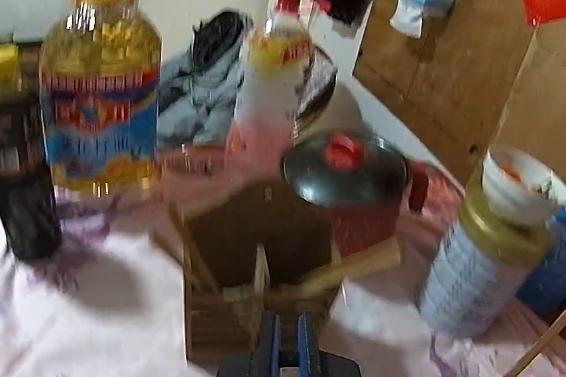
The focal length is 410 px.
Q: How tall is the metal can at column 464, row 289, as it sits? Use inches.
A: approx. 4.9 inches
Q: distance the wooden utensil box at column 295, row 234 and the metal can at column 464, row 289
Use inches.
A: approx. 9.2 inches
